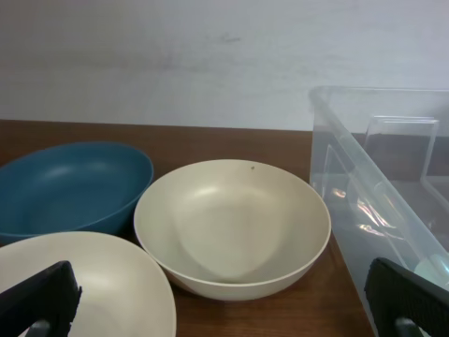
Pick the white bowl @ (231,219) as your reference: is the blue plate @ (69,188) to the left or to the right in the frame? Left.
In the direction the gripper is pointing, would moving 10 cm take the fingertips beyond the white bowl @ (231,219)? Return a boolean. False
